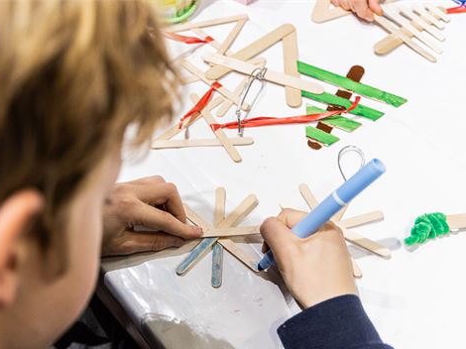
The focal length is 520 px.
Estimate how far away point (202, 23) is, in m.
0.91
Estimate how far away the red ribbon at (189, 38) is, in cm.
88.6
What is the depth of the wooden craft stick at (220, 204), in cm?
70.5
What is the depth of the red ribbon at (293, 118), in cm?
79.4
